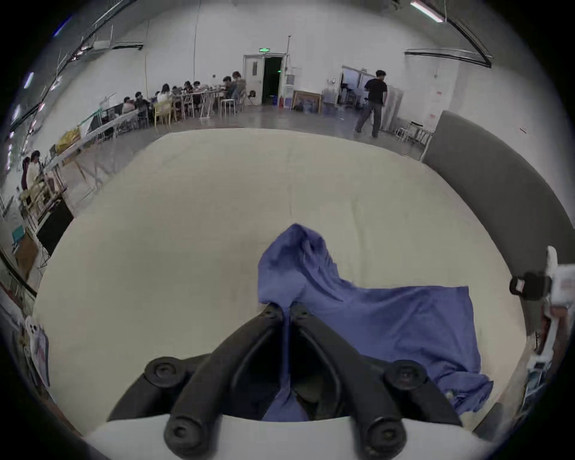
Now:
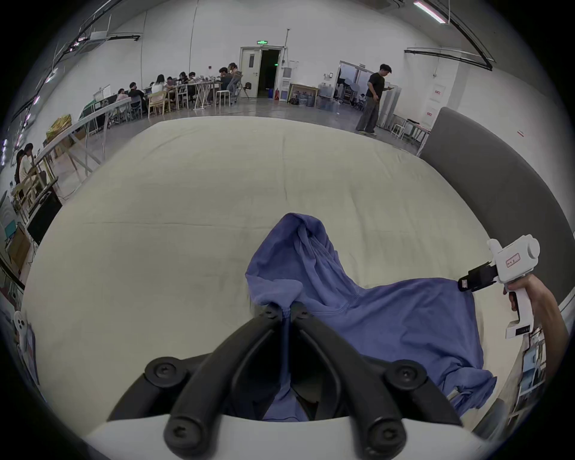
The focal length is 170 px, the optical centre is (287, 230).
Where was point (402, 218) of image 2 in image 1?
[402, 225]
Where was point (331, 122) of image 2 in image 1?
[335, 128]
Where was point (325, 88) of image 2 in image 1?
[328, 93]
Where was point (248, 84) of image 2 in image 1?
[252, 92]
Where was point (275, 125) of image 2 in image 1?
[279, 136]
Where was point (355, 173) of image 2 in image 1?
[357, 183]
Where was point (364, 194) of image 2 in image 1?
[365, 204]
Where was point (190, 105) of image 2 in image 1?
[196, 114]
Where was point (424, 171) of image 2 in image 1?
[427, 176]
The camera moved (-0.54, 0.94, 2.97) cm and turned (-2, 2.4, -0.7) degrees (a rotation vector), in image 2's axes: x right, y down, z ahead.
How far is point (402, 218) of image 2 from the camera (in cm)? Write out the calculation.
Same point in image 1: (402, 225)
Lens distortion: too large to triangulate
Estimated depth ~ 39.8 cm
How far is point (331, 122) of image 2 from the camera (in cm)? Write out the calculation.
Same point in image 1: (335, 128)
Lens distortion: too large to triangulate
Estimated depth ~ 373.6 cm
